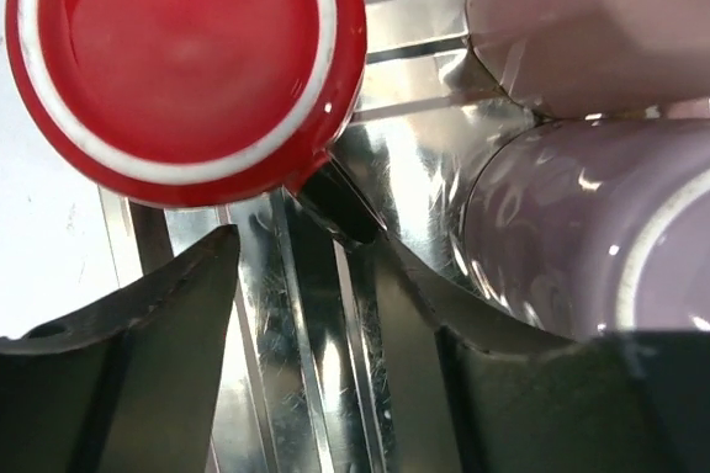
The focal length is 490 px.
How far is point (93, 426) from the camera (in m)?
0.061
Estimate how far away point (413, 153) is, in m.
0.191
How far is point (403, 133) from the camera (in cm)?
19.0
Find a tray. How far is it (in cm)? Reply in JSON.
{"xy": [298, 302], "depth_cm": 19.7}
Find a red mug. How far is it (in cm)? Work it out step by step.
Location: (180, 35)
Edges: (8, 44), (365, 44)
Span in pixels = 365 - 8 = 357 px
Physical span: about 7.9 cm
Depth = focal length * physical span / span in pixels = 490 * 7.9 / 357 = 10.8 cm
